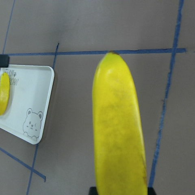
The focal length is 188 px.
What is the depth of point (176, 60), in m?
0.40
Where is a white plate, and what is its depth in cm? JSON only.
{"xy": [27, 102], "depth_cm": 70.0}
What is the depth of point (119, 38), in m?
0.49
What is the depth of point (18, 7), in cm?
86.1
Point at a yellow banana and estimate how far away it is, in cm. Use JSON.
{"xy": [118, 130], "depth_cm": 12.6}
